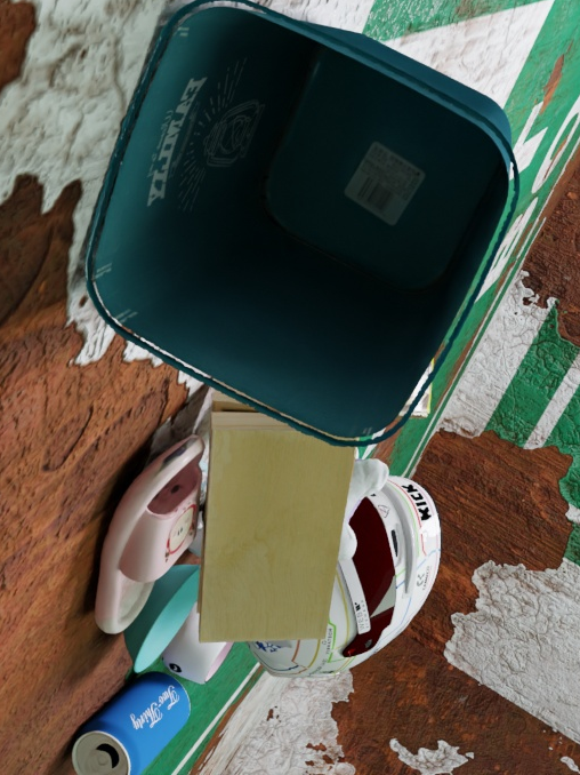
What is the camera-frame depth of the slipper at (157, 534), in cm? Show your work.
Opposite edges: (199, 435), (102, 630)
Physical size across the line of sight ≈ 18.5 cm
Size in the image = √((199 - 102)² + (630 - 435)²) = 218 px
Focal length ≈ 1050 px
Depth = focal length × physical size / size in the image = 1050 × 18.5 / 218 = 89.1 cm
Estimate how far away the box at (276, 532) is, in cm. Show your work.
Opposite edges: (238, 402), (226, 642)
Physical size across the line of sight ≈ 21.4 cm
Size in the image = √((238 - 226)² + (642 - 402)²) = 240 px
Depth = focal length × physical size / size in the image = 1050 × 21.4 / 240 = 93.6 cm
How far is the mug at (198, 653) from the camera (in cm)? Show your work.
Opposite edges: (198, 605), (162, 660)
Physical size across the line of sight ≈ 8.0 cm
Size in the image = √((198 - 162)² + (660 - 605)²) = 66 px
Depth = focal length × physical size / size in the image = 1050 × 8.0 / 66 = 127.3 cm
